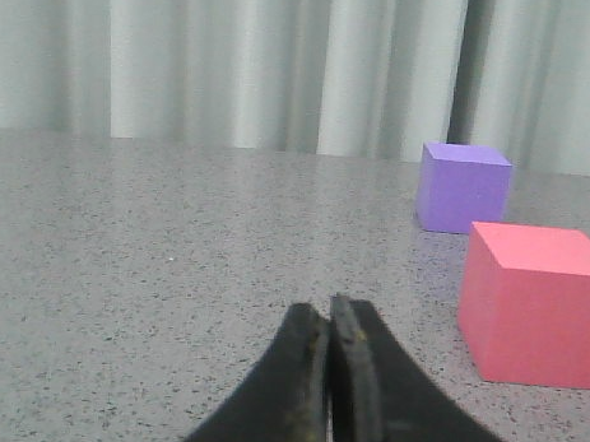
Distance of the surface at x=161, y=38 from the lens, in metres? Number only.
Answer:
0.693
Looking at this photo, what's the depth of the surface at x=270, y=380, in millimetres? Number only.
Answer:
89
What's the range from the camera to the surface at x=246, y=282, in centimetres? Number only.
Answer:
38.5
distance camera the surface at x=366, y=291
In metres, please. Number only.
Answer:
0.384
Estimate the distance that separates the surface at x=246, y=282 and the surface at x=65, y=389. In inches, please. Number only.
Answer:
5.2
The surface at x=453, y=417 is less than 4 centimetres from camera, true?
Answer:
Nope.
